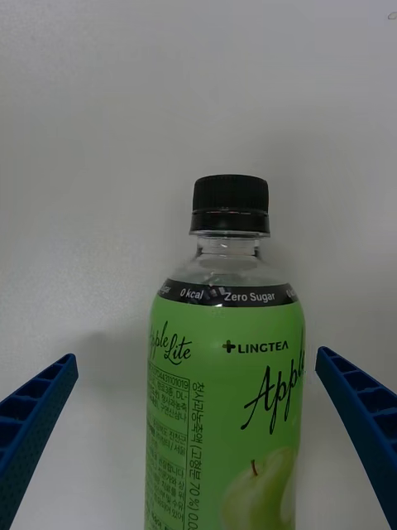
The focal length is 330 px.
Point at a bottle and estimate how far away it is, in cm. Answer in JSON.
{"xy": [224, 397], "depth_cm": 10.5}
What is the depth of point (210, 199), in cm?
12.2
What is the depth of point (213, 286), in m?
0.110
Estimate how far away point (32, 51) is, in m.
0.151
